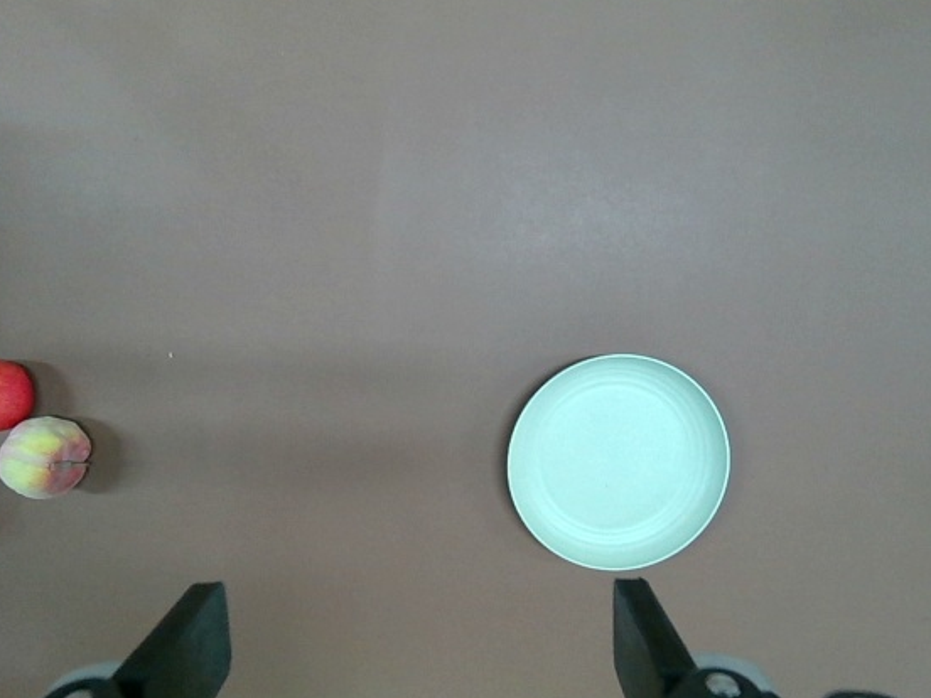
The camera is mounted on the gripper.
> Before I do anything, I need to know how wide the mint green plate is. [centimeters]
The mint green plate has a width of 22.2cm.
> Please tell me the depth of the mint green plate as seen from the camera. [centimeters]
The range from the camera to the mint green plate is 66.8cm.
